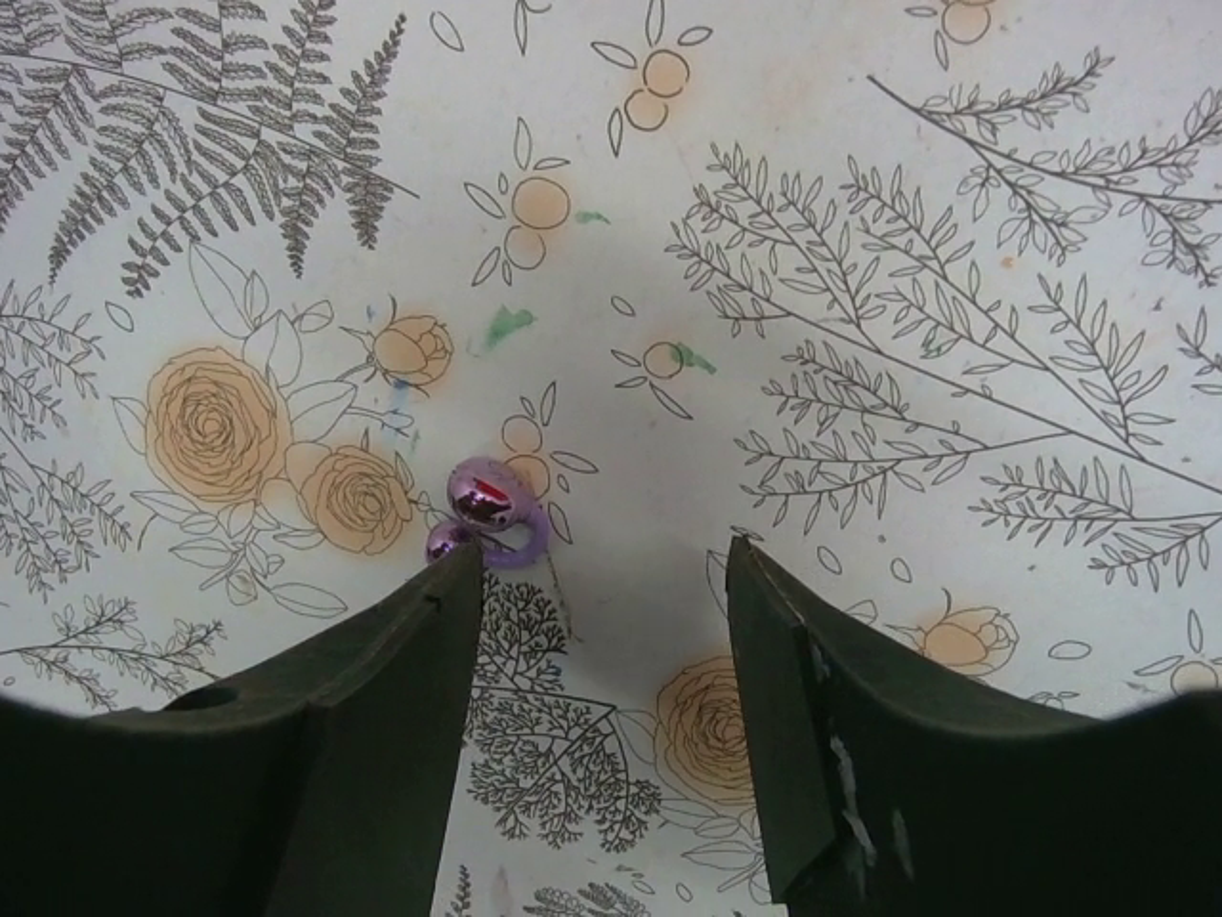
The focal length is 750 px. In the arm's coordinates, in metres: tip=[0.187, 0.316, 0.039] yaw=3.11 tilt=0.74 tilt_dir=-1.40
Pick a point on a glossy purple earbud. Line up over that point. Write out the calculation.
Glossy purple earbud: at (493, 501)
Spot straight below the gripper: (624, 535)
Error right in the image ≈ -0.027 m
Error up in the image ≈ 0.009 m
Image right, in the arm's axes = (cos(yaw), sin(yaw)) = (cos(3.11), sin(3.11)) = (-1.000, 0.032)
Image up, in the arm's axes = (-sin(yaw), cos(yaw)) = (-0.032, -1.000)
Move = error right × image right + error up × image up = -0.027 × (-1.000, 0.032) + 0.009 × (-0.032, -1.000) = (0.027, -0.010) m
New position = tip + move = (0.187, 0.316) + (0.027, -0.010) = (0.214, 0.306) m
Length of the move = √(0.027² + (-0.010)²) = 0.029 m
Lined up to begin with (within 0.02 m)? 0.029 ≥ 0.02, so no
